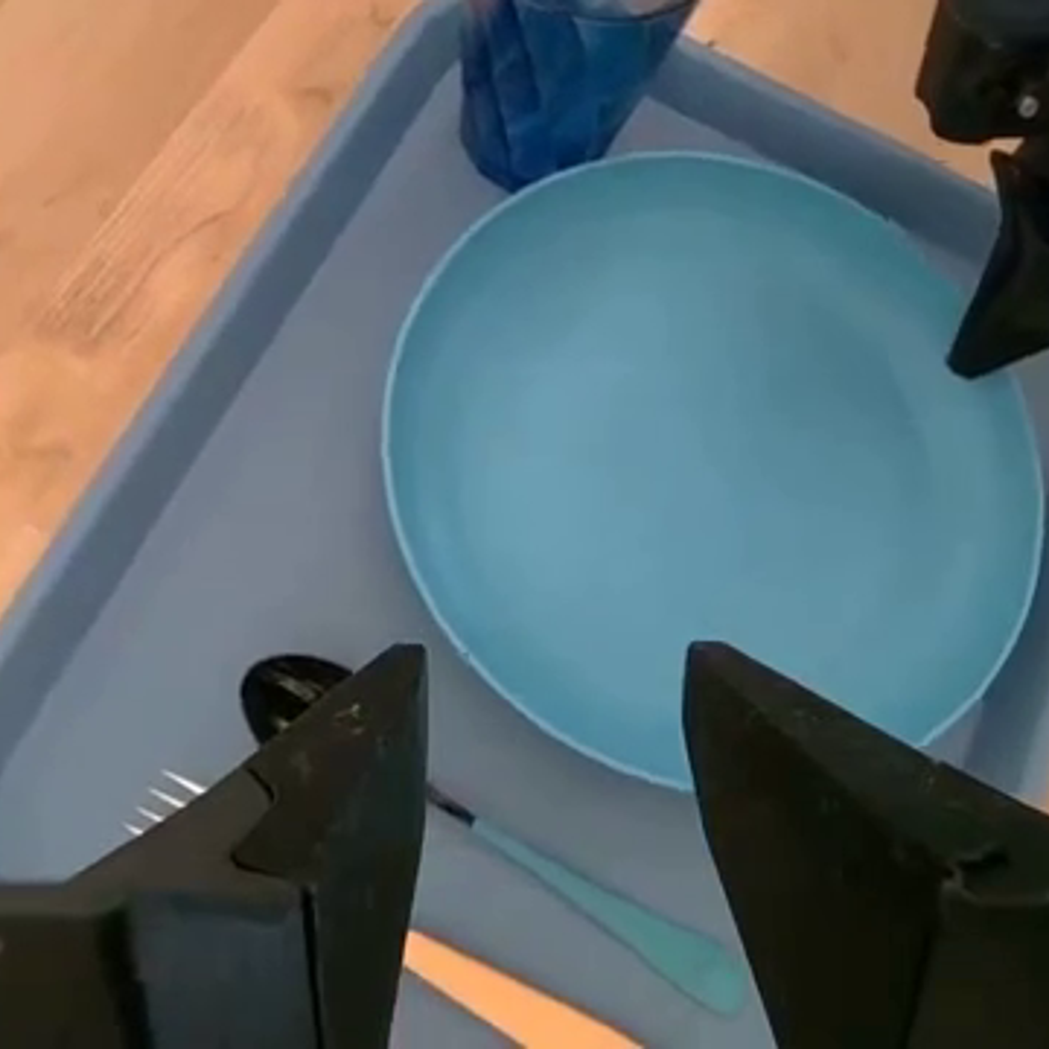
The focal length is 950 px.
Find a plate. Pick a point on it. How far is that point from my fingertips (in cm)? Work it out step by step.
Where the fingertips would meet: at (563, 697), depth ≈ 11.0 cm
Plate: at (706, 464), depth ≈ 36.9 cm
Ahead = object depth - fingertip depth = 36.9 - 11.0 = 25.9 cm
Right of the fingertips ≈ 8.0 cm
Down from the fingertips ≈ -4.6 cm
Total distance = √(ahead² + right² + down²) = √(25.9² + 8.0² + (-4.6)²) = 27.5 cm
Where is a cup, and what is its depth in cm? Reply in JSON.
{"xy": [563, 56], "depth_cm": 31.1}
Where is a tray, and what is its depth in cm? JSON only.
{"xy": [219, 563], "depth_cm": 34.0}
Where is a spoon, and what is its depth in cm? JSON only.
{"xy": [289, 680], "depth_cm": 30.7}
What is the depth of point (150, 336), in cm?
36.3
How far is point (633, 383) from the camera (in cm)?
37.4
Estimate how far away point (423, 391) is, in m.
0.35
